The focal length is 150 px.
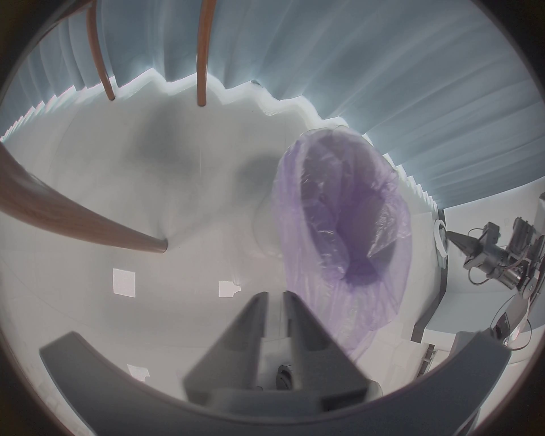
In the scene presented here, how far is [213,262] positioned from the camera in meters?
0.321

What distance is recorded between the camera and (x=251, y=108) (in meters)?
0.425

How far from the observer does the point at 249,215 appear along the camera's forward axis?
1.216 feet

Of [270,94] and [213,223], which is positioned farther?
[270,94]

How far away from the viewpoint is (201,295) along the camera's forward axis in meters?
0.299

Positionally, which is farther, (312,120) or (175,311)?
(312,120)

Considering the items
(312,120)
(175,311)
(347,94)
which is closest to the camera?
(175,311)

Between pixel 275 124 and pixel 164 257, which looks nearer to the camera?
pixel 164 257

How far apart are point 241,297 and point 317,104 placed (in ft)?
2.301

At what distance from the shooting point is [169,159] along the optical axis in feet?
1.022

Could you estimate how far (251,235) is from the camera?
14.36 inches

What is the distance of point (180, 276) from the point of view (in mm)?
287

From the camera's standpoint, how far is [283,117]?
467mm

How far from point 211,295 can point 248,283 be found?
9.4 cm

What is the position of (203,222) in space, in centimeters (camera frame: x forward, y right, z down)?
(32.6, -16.3, 0.9)

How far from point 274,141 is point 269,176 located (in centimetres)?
12.8

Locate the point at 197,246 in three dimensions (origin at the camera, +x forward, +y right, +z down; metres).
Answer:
(0.313, -0.175, 0.063)

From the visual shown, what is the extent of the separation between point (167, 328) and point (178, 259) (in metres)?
0.178

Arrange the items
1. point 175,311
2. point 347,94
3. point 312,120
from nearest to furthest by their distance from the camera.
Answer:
1. point 175,311
2. point 347,94
3. point 312,120

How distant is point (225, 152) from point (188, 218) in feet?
0.657

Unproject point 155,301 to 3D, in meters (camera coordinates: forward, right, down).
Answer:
(0.254, -0.272, 0.191)

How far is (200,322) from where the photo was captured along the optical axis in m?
0.285

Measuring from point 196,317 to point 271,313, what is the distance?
0.635 ft
